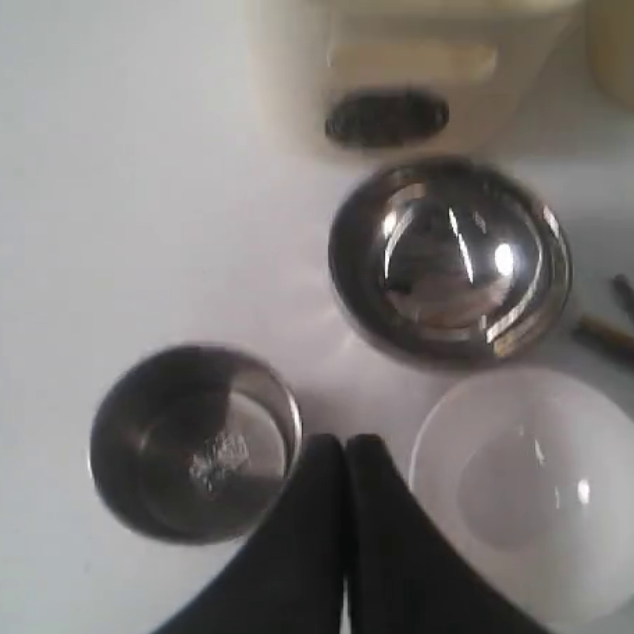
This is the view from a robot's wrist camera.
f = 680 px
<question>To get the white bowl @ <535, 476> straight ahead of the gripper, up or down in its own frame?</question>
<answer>down</answer>
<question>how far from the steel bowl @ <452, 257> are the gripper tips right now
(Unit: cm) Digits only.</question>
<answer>25.1</answer>
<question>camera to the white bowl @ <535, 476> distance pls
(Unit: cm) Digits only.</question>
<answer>35.8</answer>
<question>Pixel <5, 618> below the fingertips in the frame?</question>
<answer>yes</answer>
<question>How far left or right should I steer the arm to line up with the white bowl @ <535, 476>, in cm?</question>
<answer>10.4 to the right</answer>
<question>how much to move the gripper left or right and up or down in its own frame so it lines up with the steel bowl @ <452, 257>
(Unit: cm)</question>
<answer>6.0 to the right and 3.1 down</answer>
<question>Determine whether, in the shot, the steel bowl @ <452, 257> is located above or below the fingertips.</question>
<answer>above</answer>
